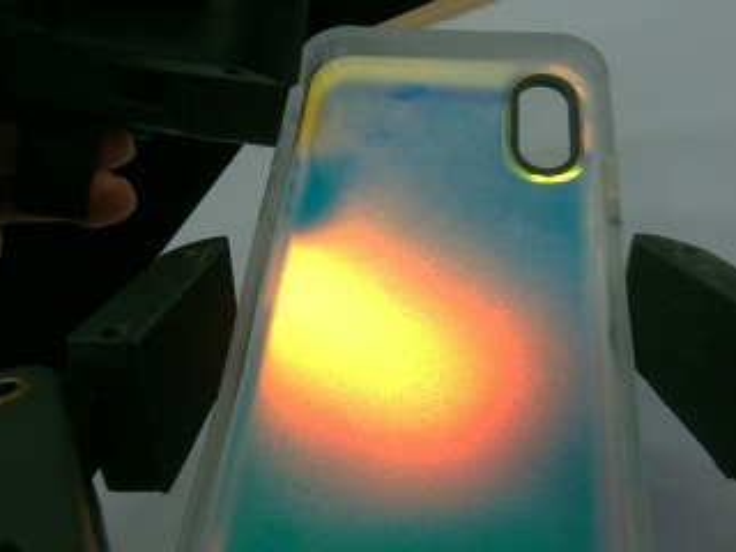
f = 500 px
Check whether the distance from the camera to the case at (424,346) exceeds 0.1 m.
no

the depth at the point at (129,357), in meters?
roughly 0.062 m

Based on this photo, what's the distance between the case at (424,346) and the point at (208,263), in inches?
roughly 1.5 in

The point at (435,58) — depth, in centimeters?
roughly 10.9 cm

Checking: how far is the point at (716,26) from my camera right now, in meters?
roughly 0.212 m

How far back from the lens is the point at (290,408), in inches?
roughly 3.2 in

